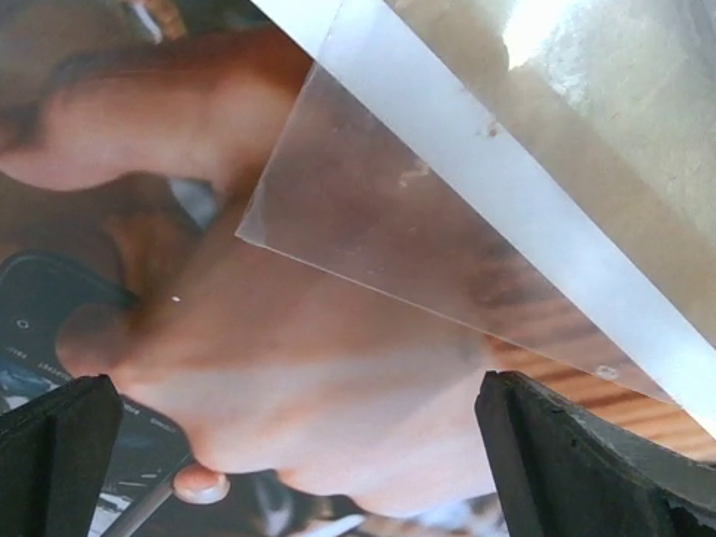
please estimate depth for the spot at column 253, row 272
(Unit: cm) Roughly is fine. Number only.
15

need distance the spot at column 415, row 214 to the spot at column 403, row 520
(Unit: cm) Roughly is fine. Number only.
11

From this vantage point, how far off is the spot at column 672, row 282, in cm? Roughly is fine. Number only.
15

